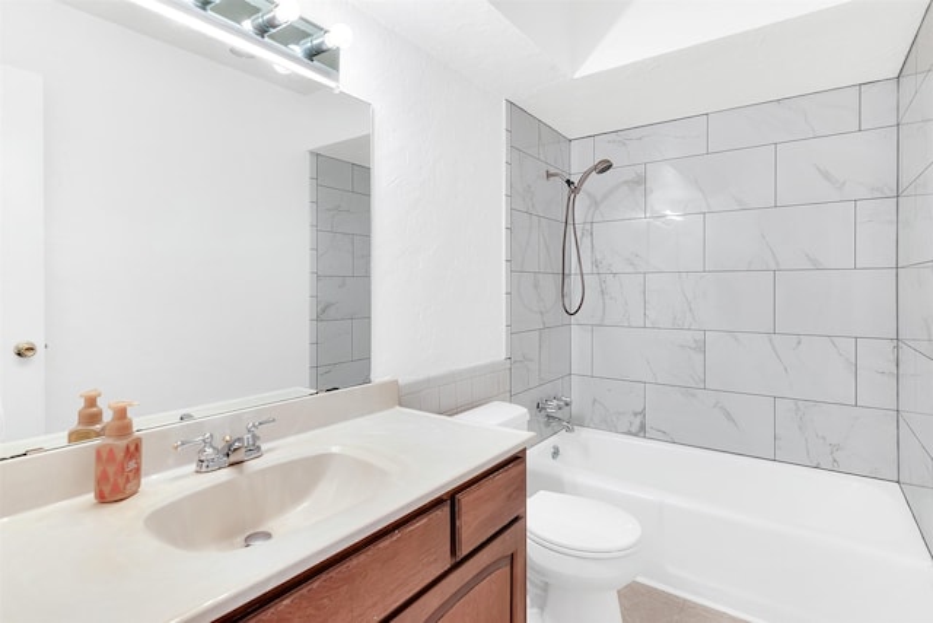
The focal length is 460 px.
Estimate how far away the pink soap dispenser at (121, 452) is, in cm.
86.7
